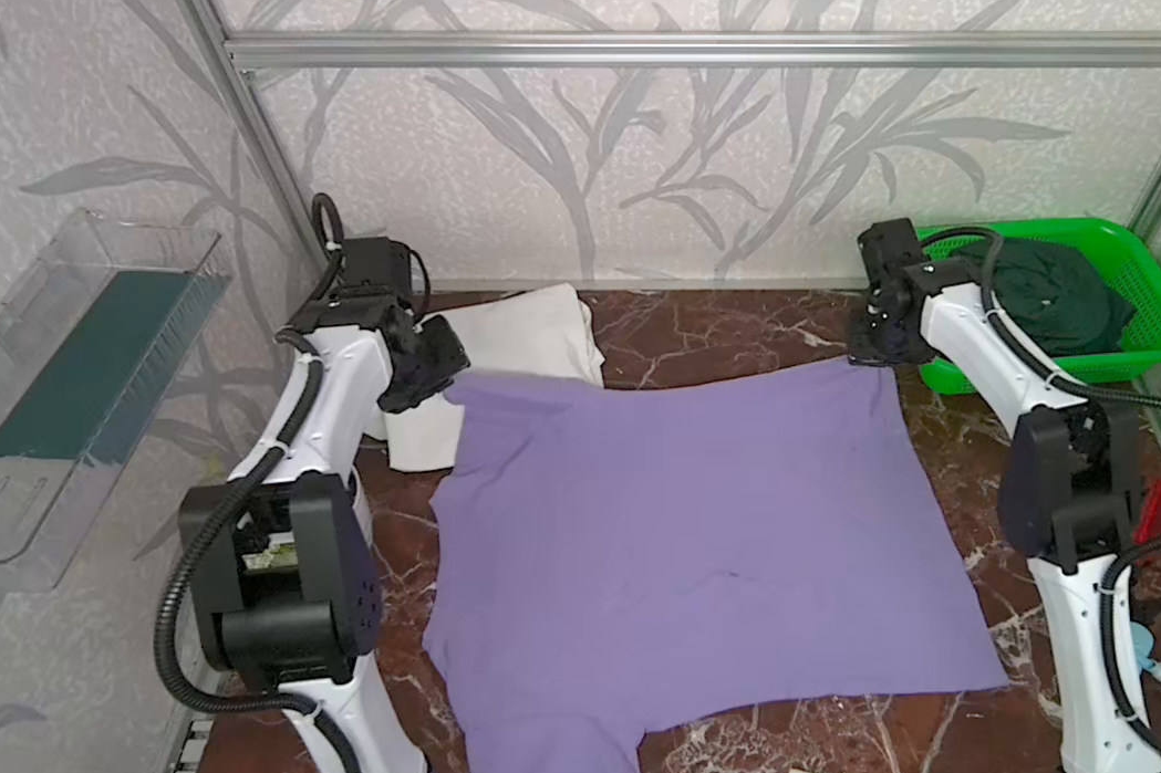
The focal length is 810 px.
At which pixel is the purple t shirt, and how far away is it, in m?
(602, 576), 0.923 m
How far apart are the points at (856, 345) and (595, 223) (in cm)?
44.8
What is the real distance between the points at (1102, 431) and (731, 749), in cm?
47.3
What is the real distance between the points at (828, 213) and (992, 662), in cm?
64.4
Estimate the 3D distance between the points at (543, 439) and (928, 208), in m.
0.64
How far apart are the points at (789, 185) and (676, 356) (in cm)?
29.2
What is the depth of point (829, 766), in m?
0.81
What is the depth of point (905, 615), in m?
0.91
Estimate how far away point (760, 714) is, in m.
0.84
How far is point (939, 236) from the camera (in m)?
0.96
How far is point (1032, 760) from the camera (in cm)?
81.4
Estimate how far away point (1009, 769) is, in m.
0.81
